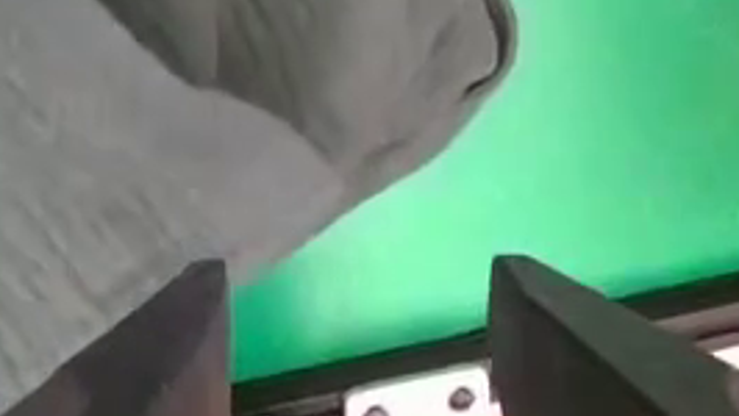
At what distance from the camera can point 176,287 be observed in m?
0.095

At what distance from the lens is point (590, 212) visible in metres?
0.319

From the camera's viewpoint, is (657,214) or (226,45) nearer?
(226,45)

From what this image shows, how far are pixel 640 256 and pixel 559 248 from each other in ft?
0.106

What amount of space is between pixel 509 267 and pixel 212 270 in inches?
1.33

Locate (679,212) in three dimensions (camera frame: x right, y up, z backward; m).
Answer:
(0.107, -0.001, -0.329)

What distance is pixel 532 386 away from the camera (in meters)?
0.095

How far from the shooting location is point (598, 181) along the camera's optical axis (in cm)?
31.5

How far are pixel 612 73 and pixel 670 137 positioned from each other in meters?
0.034

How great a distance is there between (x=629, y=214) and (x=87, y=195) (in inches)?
8.33

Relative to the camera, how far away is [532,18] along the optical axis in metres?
0.282

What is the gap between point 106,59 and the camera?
0.504ft

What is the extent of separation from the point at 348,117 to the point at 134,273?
0.053 meters

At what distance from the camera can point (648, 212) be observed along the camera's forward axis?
325mm

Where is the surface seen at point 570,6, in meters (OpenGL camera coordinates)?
(0.061, 0.063, -0.284)

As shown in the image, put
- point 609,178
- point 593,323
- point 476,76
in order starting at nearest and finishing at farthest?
point 593,323
point 476,76
point 609,178

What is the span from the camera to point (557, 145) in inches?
11.97

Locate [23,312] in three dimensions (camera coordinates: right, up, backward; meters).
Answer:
(-0.069, -0.021, -0.174)

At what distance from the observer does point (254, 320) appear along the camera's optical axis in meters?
0.301

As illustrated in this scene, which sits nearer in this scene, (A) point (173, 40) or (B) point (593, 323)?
(B) point (593, 323)

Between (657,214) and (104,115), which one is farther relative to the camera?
(657,214)

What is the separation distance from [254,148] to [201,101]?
15 millimetres

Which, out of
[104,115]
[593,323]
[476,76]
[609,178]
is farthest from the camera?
[609,178]
